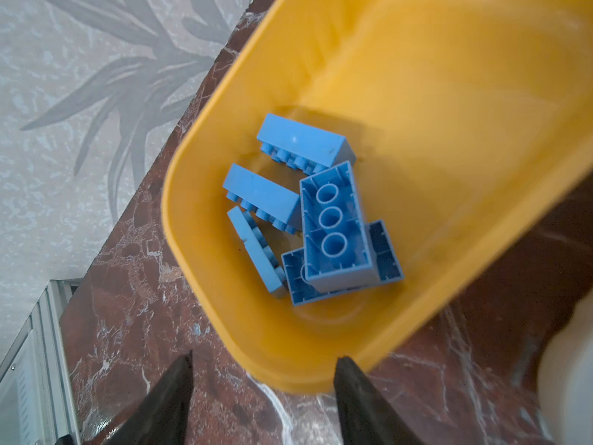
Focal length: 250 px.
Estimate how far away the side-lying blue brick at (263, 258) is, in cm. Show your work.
Real span ~ 6.7 cm
Edge pixels: (235, 207), (283, 294)
Apparent span = sqrt((283 - 235)**2 + (294 - 207)**2) = 99 px
Distance = focal length * real span / apparent span = 250 * 6.7 / 99 = 16.9 cm
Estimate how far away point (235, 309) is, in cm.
14.6
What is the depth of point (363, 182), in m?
0.172
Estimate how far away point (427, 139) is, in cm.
15.5
